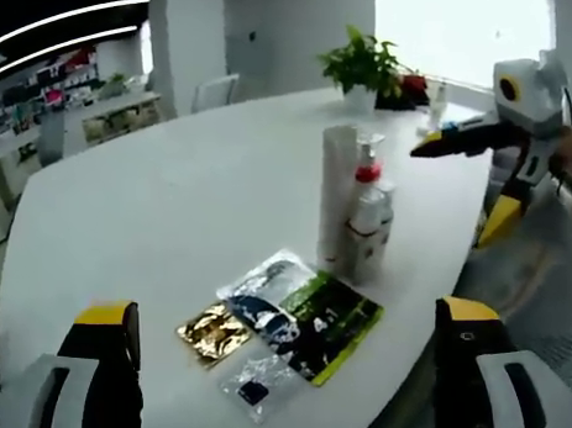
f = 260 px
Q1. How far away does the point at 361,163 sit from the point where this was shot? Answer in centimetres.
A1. About 27.0 centimetres.

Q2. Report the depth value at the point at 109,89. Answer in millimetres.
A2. It's 2916 millimetres away.

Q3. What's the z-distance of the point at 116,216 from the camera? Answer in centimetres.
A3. 43.0 centimetres.

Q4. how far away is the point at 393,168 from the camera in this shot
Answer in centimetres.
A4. Roughly 57.4 centimetres from the viewpoint.

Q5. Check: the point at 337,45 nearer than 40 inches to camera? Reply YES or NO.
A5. NO

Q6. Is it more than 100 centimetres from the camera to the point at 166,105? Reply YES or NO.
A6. YES

